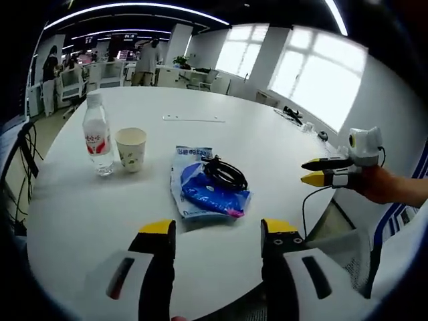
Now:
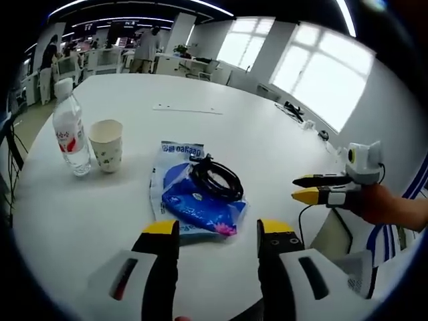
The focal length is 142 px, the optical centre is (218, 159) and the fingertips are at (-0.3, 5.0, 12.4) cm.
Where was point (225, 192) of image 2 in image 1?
[233, 185]
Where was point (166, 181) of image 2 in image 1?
[183, 177]
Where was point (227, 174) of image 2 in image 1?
[233, 171]
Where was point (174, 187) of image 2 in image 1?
[191, 181]
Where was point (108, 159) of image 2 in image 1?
[133, 160]
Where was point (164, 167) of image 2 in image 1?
[181, 166]
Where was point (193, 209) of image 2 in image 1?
[207, 198]
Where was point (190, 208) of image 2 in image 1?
[204, 197]
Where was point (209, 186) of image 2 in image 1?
[219, 179]
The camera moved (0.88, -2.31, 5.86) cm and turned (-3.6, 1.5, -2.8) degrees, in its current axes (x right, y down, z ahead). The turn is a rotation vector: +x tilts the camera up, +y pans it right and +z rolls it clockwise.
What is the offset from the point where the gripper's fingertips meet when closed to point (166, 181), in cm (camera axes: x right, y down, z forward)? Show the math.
Same point in image 1: (183, 177)
Lens distortion: small
Without the rotation = (183, 177) rotated by (3.6, -1.5, 2.8) degrees = (179, 166)
Disparity in y = 166 - 181 = -15 px
Pixels from centre = 166 - 159 = 7 px
Depth = (focal length * move down - pixels from centre * move ahead) / disparity = (142 * (-2.31) - 7 * 5.86) / (-15) = (-328.02 - 41.02) / (-15) = -369.04 / (-15) = 24.6 cm
Right of the camera ≈ -9.5 cm
Down from the camera ≈ 4.1 cm
From the fingertips = (right, down, depth) - fingertips = (-9.5, 4.1, 24.6) - (-0.3, 5.0, 12.4) = (-9.2, -0.9, 12.2) cm
Between the fingers? no
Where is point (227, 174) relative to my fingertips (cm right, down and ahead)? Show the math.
Same point in image 1: (233, 171)
Lens distortion: small
Without the rotation = (233, 171) rotated by (3.6, -1.5, 2.8) degrees = (229, 163)
Disparity in y = 163 - 174 = -11 px
Pixels from centre = 163 - 159 = 4 px
Depth = (focal length * move down - pixels from centre * move ahead) / disparity = (142 * (-2.31) - 4 * 5.86) / (-11) = (-328.02 - 23.44) / (-11) = -351.46 / (-11) = 32.0 cm
Right of the camera ≈ 2.1 cm
Down from the camera ≈ 3.5 cm
From the fingertips = (right, down, depth) - fingertips = (2.1, 3.5, 32.0) - (-0.3, 5.0, 12.4) = (2.4, -1.5, 19.6) cm
Between the fingers? no
